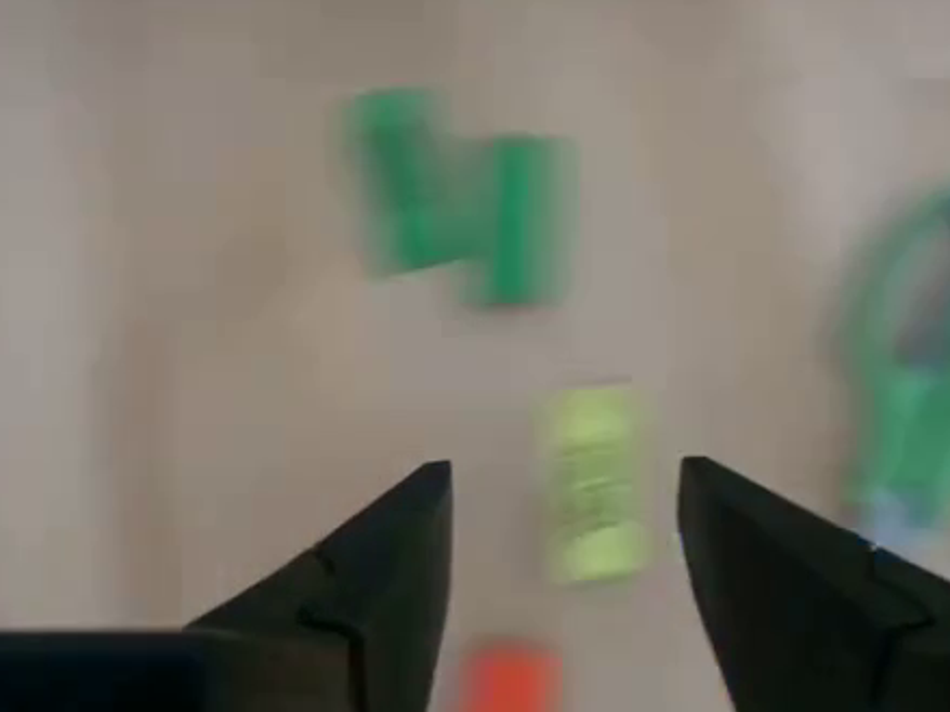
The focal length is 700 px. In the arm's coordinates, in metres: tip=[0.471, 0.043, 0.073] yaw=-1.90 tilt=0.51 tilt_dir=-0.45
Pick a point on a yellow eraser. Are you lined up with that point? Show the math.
Yellow eraser: pixel (591, 488)
Spot straight below the gripper: (515, 481)
Gap right in the image ≈ 0.021 m
Gap up in the image ≈ -0.002 m
Image right, in the arm's axes = (cos(yaw), sin(yaw)) = (cos(-1.90), sin(-1.90)) = (-0.323, -0.946)
Image up, in the arm's axes = (-sin(yaw), cos(yaw)) = (0.946, -0.323)
Move = gap right · image right + gap up · image up = 0.021 · (-0.323, -0.946) + (-0.002) · (0.946, -0.323) = (-0.009, -0.019) m
New position = tip + move = (0.471, 0.043) + (-0.009, -0.019) = (0.462, 0.024) m
Distance to move = √((-0.009)² + (-0.019)²) = 0.021 m
Lined up (within 0.02 m)? 0.021 ≥ 0.02, so no
